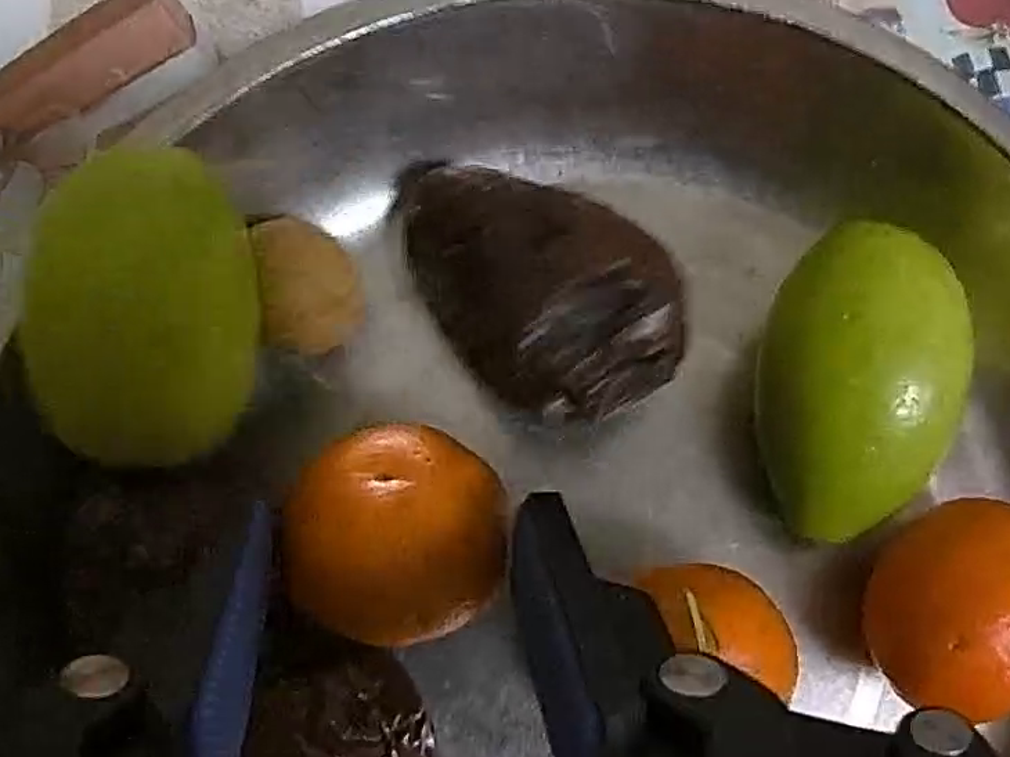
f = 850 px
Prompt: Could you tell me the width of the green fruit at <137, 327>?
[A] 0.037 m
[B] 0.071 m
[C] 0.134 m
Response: A

